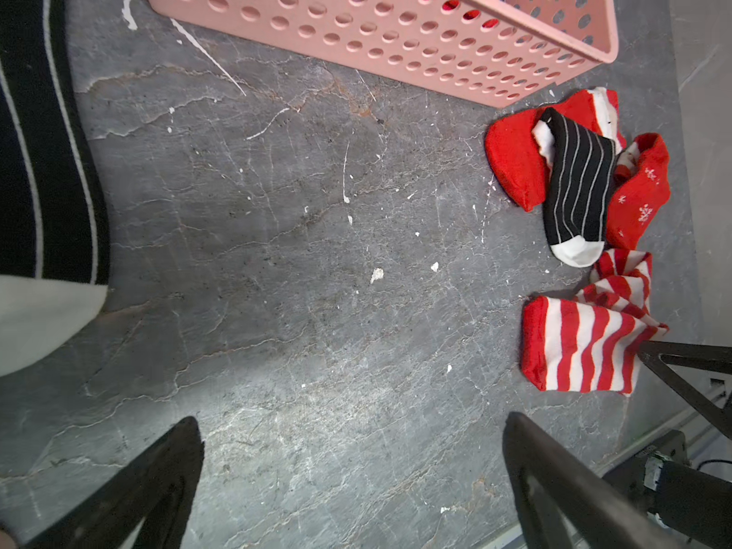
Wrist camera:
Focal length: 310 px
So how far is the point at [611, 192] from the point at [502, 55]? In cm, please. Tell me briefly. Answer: They're about 23.1 centimeters apart.
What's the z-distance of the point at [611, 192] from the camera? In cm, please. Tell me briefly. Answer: Roughly 33.9 centimeters from the viewpoint.
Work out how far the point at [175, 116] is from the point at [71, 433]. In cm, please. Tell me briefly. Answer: Straight line: 14.3 centimeters.
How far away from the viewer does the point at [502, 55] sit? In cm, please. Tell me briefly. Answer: It's roughly 19.6 centimeters from the lens.
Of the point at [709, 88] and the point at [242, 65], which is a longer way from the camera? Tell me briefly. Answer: The point at [709, 88] is more distant.
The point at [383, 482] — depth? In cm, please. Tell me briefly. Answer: The camera is 20.2 centimeters from the point at [383, 482].
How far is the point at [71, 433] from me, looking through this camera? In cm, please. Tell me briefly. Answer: 12.6 centimeters or so.
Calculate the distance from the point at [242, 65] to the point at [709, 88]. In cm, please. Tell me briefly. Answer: 75.6 centimeters or so.
